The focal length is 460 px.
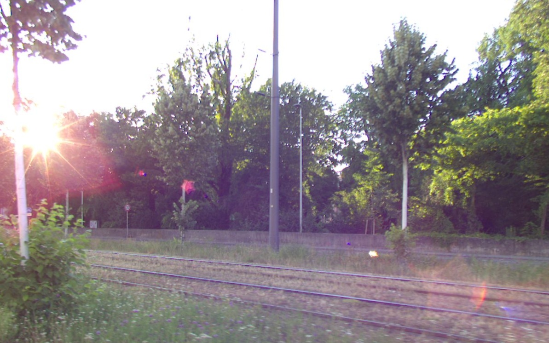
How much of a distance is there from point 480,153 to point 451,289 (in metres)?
17.4

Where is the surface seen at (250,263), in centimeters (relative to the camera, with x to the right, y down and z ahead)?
(-75, 273, 1387)

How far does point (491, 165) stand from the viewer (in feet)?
78.9

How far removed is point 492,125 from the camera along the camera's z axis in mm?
25864

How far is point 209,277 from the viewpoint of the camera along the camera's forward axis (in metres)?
9.90

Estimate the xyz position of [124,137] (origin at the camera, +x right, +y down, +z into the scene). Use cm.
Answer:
(-1349, -299, 4051)

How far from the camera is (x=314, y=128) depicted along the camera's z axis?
31.5 m

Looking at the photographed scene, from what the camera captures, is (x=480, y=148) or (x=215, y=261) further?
(x=480, y=148)

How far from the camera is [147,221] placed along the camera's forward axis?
39.6m

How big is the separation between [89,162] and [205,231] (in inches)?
468

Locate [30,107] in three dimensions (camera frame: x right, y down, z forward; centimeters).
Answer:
(-3504, -895, 6439)

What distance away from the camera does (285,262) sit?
543 inches

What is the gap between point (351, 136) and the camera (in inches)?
2283

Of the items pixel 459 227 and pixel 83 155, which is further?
pixel 459 227

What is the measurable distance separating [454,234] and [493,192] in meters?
4.45

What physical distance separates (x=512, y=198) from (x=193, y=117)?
18016 mm

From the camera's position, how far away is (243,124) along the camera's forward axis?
31.2 meters

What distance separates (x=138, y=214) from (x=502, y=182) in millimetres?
28283

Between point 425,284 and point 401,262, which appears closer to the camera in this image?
point 425,284

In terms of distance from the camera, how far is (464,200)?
82.5 feet

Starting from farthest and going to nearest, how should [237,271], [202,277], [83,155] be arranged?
[83,155], [237,271], [202,277]

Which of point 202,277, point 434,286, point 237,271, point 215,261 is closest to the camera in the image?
point 434,286

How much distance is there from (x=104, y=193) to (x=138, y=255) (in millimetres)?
29550
